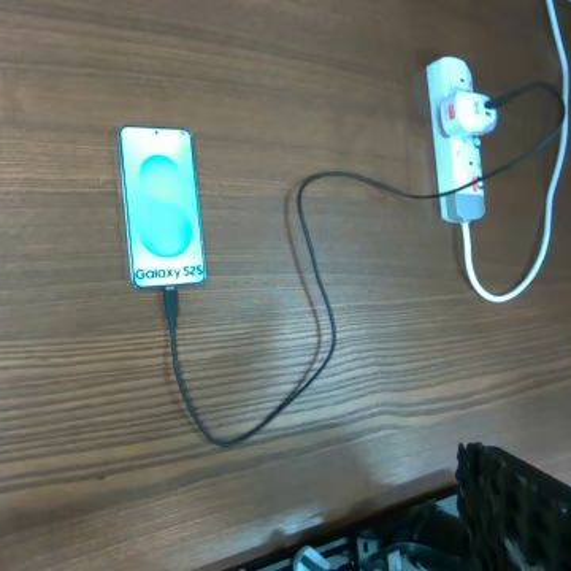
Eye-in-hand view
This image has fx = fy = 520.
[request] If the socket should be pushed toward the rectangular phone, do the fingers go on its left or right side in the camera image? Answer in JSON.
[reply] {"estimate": "right"}
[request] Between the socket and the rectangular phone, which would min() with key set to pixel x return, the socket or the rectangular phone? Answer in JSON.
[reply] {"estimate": "the rectangular phone"}
